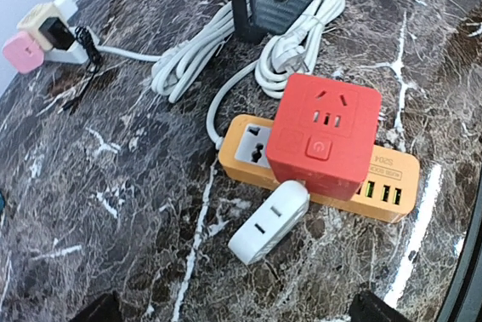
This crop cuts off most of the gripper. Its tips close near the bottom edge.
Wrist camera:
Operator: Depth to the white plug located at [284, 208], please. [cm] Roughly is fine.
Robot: Somewhere near 15 centimeters.
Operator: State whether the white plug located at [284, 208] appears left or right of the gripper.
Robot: The white plug located at [284, 208]? right.
